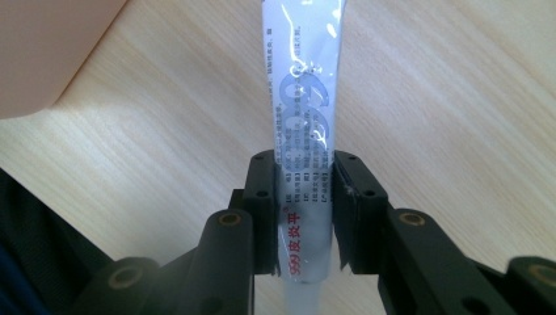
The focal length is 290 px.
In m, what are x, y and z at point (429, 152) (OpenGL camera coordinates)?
(0.074, 0.003, -0.138)

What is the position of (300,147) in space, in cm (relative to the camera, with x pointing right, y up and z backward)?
(0.8, 0.3, -9.2)

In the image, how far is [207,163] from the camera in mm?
149

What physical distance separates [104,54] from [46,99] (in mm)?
35

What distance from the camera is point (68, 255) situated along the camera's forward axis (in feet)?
0.78

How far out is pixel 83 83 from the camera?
0.472 feet

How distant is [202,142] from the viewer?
147 millimetres

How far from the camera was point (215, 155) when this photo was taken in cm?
14.8

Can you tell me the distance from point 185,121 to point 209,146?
1.7cm

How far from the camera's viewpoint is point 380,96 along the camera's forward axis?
0.13 meters

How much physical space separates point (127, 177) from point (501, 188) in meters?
0.19

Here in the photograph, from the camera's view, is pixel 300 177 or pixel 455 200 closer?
pixel 300 177

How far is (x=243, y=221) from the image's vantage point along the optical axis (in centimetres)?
7.1

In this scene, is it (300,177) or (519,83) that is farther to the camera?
(519,83)

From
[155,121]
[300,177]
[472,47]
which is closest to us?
[300,177]

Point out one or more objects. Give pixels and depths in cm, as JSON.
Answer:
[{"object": "tube", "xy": [304, 105], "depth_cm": 8.8}]

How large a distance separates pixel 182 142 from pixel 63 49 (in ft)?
0.21

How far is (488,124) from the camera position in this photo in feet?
0.43
